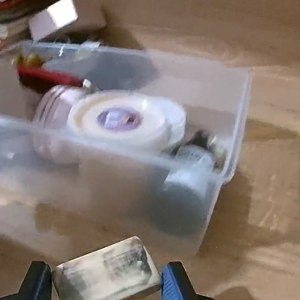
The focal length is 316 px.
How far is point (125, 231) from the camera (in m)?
0.215
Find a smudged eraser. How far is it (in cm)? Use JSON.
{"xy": [106, 285], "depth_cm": 11.6}
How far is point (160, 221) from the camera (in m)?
0.191
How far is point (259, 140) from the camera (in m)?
0.296
